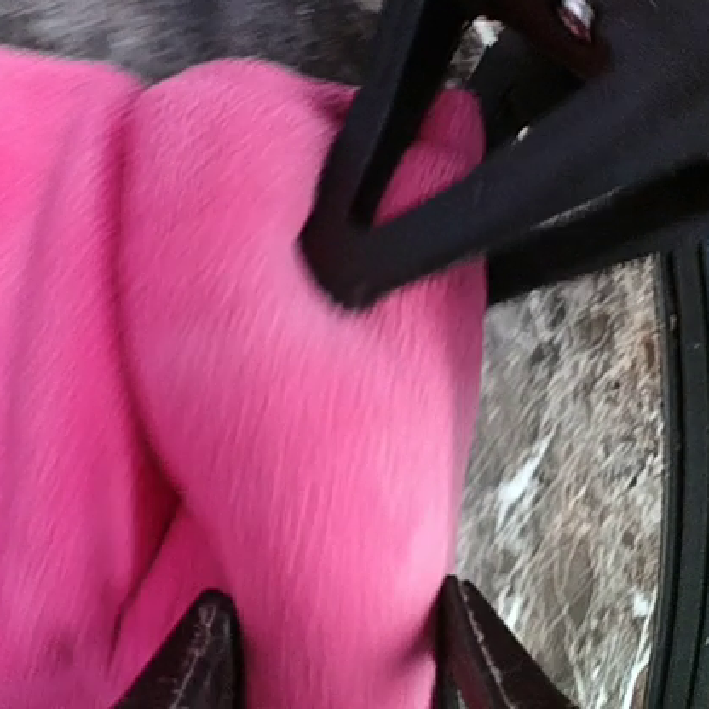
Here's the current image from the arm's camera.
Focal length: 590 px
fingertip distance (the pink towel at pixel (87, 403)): 6 cm.
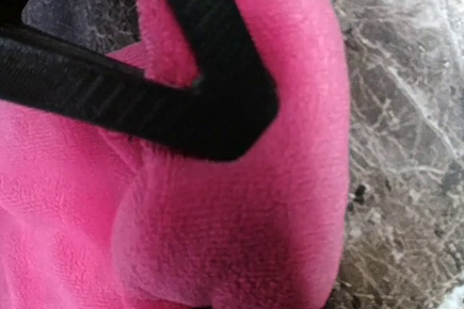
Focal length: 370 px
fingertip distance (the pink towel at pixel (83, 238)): 6 cm.
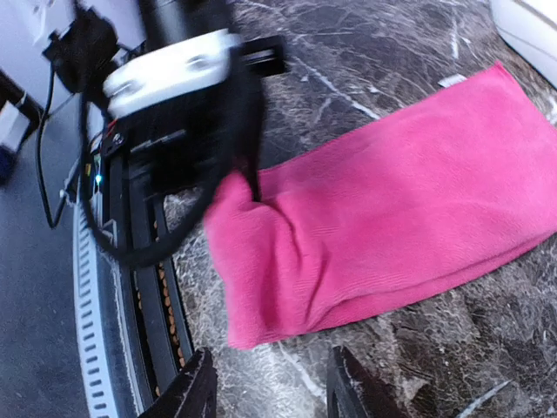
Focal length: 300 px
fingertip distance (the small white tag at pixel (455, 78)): 27 cm.
